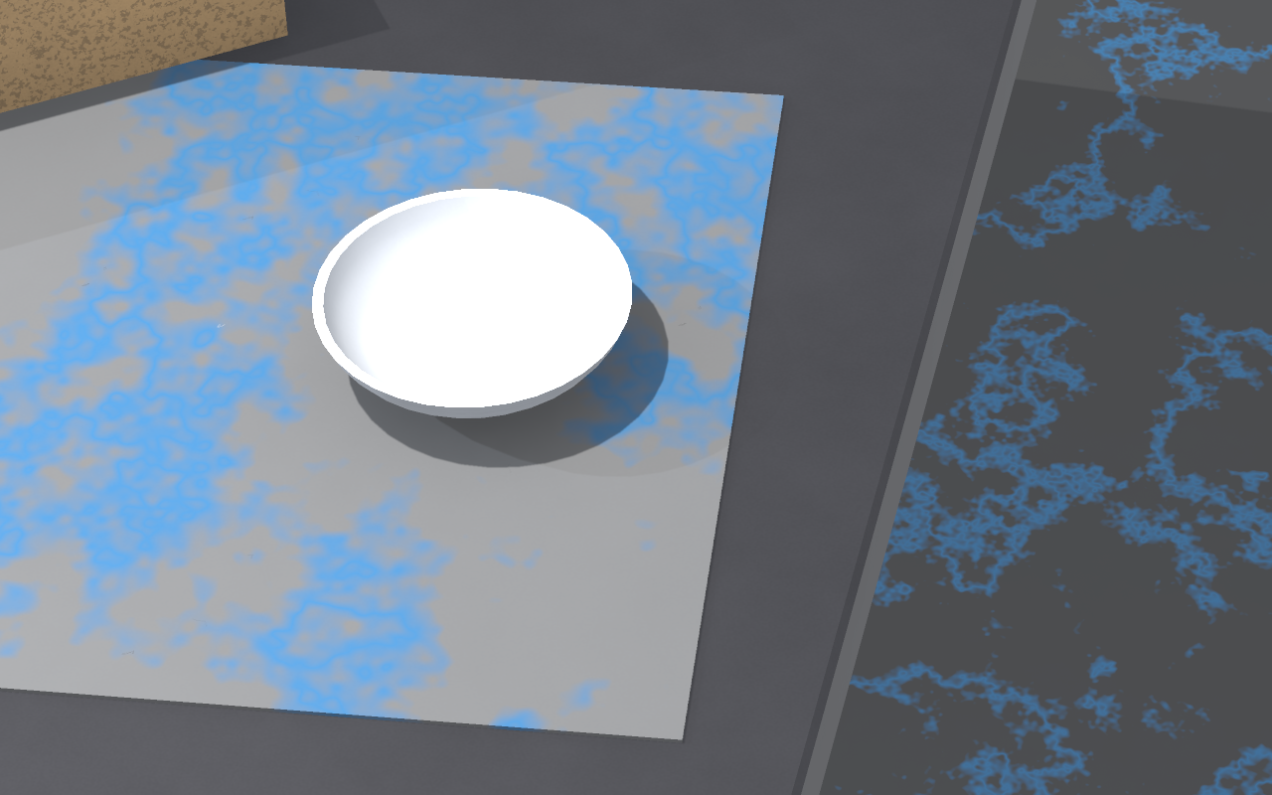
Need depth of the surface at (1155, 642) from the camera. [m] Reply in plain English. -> Somewhere near 2.43 m.
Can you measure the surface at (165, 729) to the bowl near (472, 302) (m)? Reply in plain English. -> roughly 0.17 m
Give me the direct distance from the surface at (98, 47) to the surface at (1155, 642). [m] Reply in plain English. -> That's roughly 1.20 m.
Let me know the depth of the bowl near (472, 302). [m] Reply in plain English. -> The depth is 1.26 m.
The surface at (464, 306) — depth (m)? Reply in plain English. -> The camera is 1.26 m from the surface at (464, 306).
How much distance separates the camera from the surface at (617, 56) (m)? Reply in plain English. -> Close to 1.34 m.
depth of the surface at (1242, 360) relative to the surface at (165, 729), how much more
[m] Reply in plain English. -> About 1.41 m.
